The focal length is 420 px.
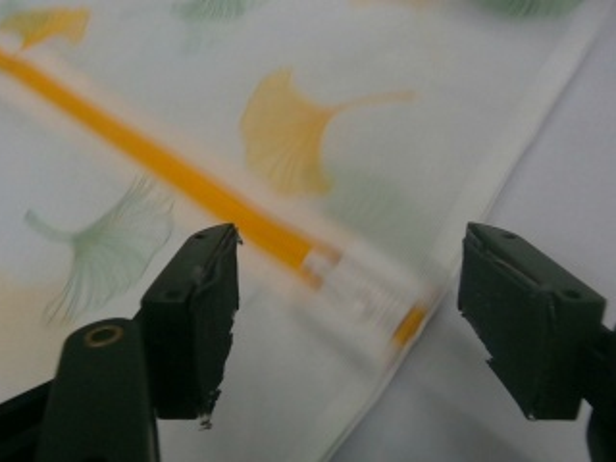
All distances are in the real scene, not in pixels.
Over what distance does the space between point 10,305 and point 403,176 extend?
139mm

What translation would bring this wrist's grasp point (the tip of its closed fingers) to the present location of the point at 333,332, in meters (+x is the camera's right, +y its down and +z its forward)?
(-0.003, 0.023, 0.009)

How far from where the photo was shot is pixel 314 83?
6.34 inches

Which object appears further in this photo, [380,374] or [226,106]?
[226,106]

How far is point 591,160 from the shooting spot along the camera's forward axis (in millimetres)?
135

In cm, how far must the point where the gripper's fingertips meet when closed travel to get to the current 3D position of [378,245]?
2.2

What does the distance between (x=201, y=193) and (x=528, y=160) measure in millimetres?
112

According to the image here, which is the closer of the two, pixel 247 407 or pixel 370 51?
pixel 247 407

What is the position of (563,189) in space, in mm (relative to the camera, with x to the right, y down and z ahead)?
(82, -13, 132)

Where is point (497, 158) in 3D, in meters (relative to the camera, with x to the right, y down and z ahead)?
(0.063, -0.024, 0.139)

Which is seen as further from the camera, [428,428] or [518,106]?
[518,106]

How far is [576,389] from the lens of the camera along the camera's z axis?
6.9 cm

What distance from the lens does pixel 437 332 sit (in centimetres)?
11.9

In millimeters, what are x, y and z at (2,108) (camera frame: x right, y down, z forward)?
(-130, -52, 179)

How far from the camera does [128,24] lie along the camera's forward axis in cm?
19.1

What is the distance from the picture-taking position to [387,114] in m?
0.151

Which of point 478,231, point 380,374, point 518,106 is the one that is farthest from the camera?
point 518,106

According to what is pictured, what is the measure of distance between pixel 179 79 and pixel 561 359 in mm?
163

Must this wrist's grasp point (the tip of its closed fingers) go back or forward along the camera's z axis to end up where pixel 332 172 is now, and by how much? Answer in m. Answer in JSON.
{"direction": "forward", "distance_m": 0.032}

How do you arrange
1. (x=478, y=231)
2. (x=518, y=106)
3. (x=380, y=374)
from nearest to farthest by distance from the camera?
(x=478, y=231) → (x=380, y=374) → (x=518, y=106)

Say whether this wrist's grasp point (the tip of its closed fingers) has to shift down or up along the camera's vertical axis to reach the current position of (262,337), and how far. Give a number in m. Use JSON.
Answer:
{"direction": "down", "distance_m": 0.025}

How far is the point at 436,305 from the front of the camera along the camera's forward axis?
0.122 meters

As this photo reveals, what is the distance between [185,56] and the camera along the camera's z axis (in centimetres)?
17.8

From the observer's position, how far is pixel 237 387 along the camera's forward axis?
120 millimetres

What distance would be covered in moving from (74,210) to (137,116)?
44mm

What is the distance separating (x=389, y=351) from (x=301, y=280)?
0.110ft

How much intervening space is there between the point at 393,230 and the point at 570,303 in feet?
0.230
